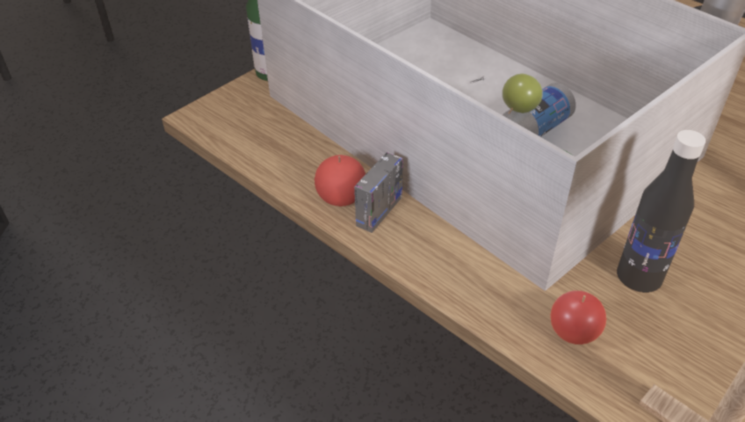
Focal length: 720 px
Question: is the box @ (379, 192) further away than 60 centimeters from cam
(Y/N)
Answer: Y

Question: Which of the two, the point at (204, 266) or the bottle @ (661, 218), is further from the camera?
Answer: the point at (204, 266)

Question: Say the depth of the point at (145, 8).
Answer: about 281.0 centimeters

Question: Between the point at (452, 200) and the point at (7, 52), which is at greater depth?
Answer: the point at (7, 52)

